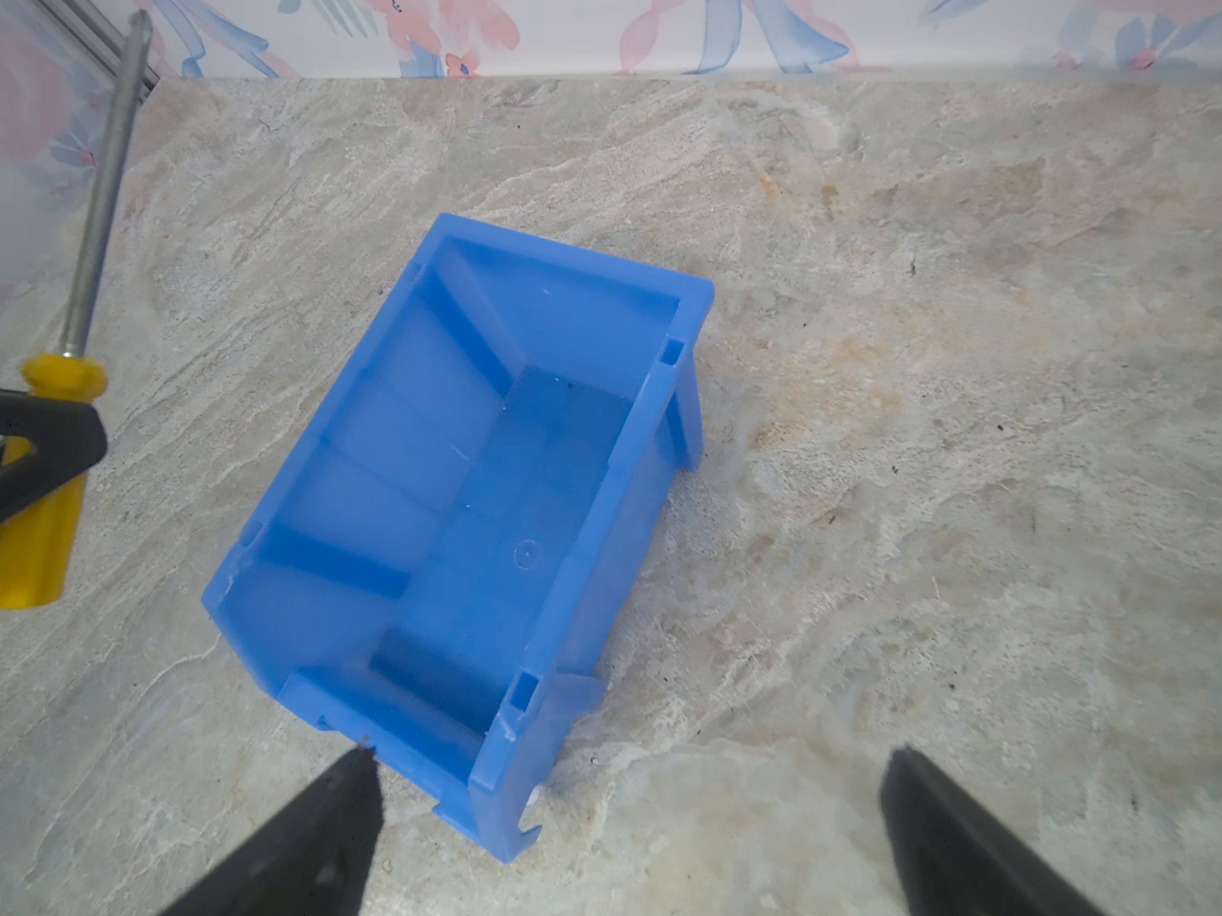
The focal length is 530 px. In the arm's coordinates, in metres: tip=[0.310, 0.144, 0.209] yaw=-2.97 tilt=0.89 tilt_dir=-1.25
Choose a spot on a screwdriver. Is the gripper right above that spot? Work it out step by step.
Screwdriver: pixel (26, 556)
Going straight down, the gripper lands at: (704, 736)
Offset right in the image ≈ -0.173 m
Offset up in the image ≈ 0.048 m
Image right, in the arm's axes = (cos(yaw), sin(yaw)) = (cos(-2.97), sin(-2.97)) = (-0.985, -0.171)
Image up, in the arm's axes = (-sin(yaw), cos(yaw)) = (0.171, -0.985)
Move = offset right × image right + offset up × image up = -0.173 × (-0.985, -0.171) + 0.048 × (0.171, -0.985) = (0.179, -0.018) m
Target = tip + move = (0.310, 0.144) + (0.179, -0.018) = (0.489, 0.126) m
Length of the move = √(0.179² + (-0.018)²) = 0.180 m
Lined up (within 0.02 m)? 0.180 ≥ 0.02, so no
